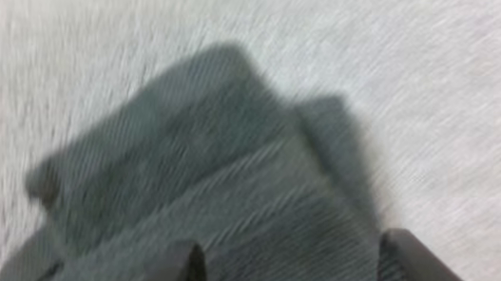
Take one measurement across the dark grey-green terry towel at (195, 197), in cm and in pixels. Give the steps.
True size ≈ 13.5 cm
Edge pixels: (30, 197), (355, 197)
Size in pixels = 355 - 30 = 325 px
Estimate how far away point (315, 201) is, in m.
0.214
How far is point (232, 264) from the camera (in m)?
0.218
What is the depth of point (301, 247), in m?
0.217
